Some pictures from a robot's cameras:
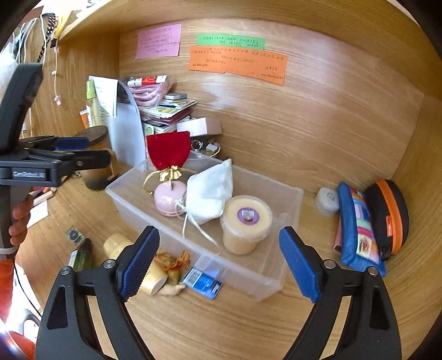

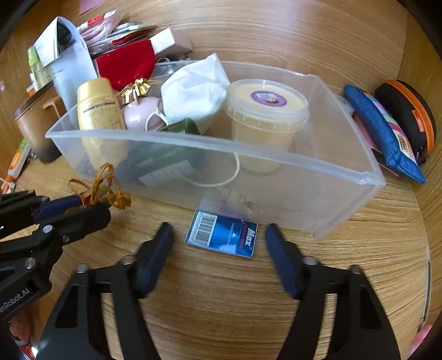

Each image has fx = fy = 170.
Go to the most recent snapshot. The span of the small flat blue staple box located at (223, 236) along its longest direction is 5 centimetres.
